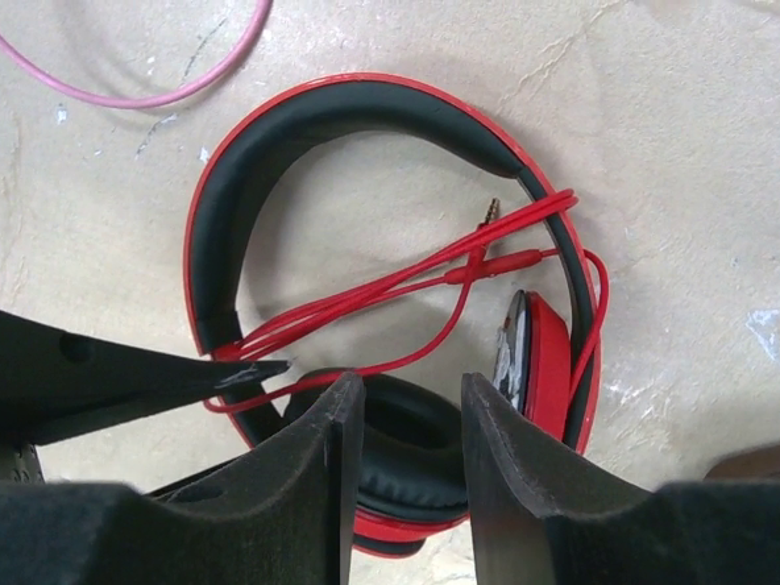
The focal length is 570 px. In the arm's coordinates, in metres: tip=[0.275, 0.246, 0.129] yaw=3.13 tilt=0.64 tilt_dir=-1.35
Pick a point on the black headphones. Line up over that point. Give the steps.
Black headphones: pixel (413, 501)
Going straight down, the gripper lands at: (457, 289)
Error right in the image ≈ -0.007 m
Error up in the image ≈ -0.060 m
Image right, in the arm's axes = (cos(yaw), sin(yaw)) = (cos(3.13), sin(3.13)) = (-1.000, 0.012)
Image up, in the arm's axes = (-sin(yaw), cos(yaw)) = (-0.012, -1.000)
Move = error right * image right + error up * image up = -0.007 * (-1.000, 0.012) + (-0.060) * (-0.012, -1.000) = (0.008, 0.060) m
Target = tip + move = (0.275, 0.246) + (0.008, 0.060) = (0.283, 0.306) m
Distance to move = sqrt(0.008^2 + 0.060^2) = 0.061 m
Lined up already (within 0.02 m)? 0.061 >= 0.02, so no
